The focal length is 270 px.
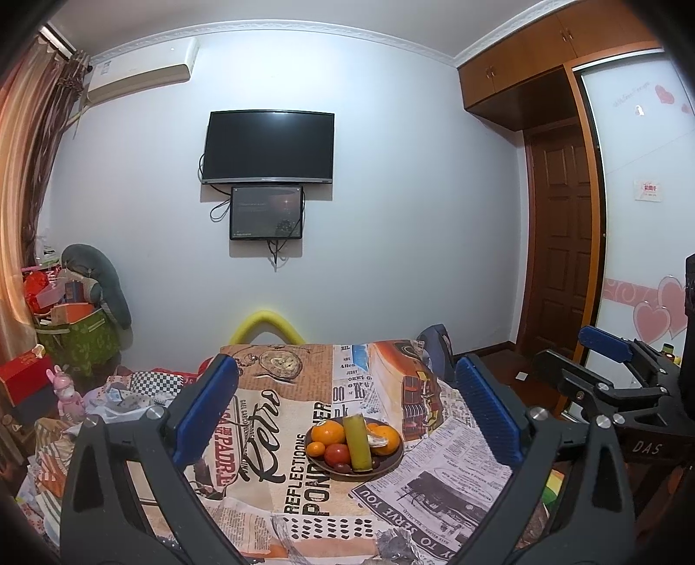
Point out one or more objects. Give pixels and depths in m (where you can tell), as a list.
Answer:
- dark brown plate (391, 462): 0.398 m
- TV (269, 148): 1.281 m
- pink toy (67, 393)
- green-yellow stick (357, 442): 0.385 m
- yellow foam arch (266, 326): 1.478 m
- red tomato (338, 453): 0.389 m

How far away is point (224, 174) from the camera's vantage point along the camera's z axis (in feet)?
4.038

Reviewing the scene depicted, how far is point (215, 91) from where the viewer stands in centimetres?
117.3

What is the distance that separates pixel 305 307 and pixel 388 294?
1.742 ft

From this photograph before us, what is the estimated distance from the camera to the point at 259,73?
4.019 ft

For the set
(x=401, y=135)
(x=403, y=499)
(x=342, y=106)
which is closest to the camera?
(x=403, y=499)

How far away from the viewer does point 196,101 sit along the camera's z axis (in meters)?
1.151

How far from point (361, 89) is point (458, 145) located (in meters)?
0.818

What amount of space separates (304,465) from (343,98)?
179.6 cm

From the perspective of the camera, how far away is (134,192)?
1132 mm

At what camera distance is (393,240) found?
164.4 centimetres

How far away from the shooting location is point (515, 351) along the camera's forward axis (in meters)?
2.071

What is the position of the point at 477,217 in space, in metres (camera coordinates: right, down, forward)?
(0.980, -0.472, 1.822)

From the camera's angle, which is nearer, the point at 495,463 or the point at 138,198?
the point at 495,463

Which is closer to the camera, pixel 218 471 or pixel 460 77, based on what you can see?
pixel 218 471

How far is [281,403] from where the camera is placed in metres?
0.581

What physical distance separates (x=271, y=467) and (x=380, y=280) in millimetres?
1367

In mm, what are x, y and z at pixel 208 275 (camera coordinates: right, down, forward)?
(-781, -28, 1354)
